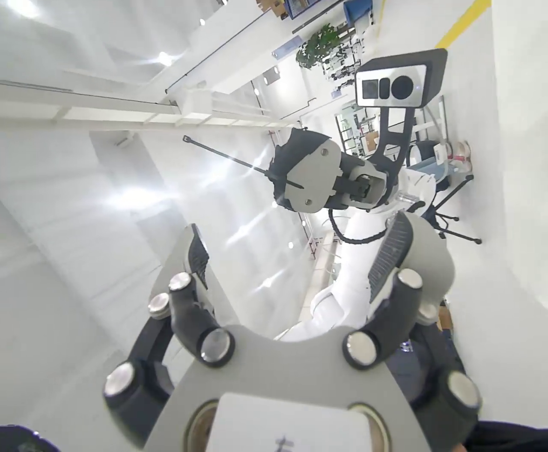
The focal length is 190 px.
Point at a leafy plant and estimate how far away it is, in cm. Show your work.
Pixel: (326, 38)
Endpoints: (310, 39), (326, 56)
Size in the image = √((326 - 310)² + (56 - 39)²) = 23 px
True size ≈ 55.3 cm
Distance = focal length × true size / size in the image = 190 × 55.3 / 23 = 456.8 cm
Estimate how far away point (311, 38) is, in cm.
464.7
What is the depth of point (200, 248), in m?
0.103
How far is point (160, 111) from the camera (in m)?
4.163
